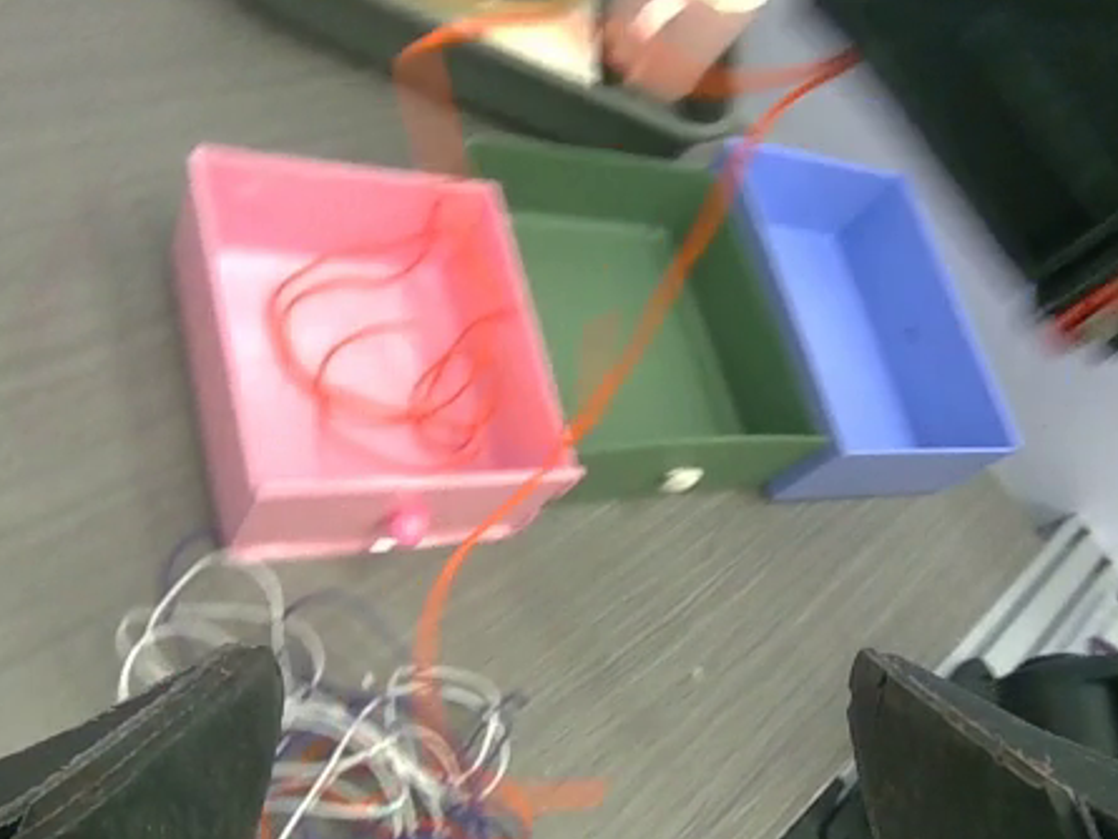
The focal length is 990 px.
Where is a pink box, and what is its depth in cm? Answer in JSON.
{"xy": [335, 506], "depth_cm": 41.0}
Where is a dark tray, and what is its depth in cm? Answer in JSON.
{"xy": [322, 6], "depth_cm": 54.4}
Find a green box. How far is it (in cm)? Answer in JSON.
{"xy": [714, 405], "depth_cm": 62.7}
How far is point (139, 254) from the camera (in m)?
0.47
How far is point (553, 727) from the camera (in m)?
0.49
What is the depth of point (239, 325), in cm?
47.9
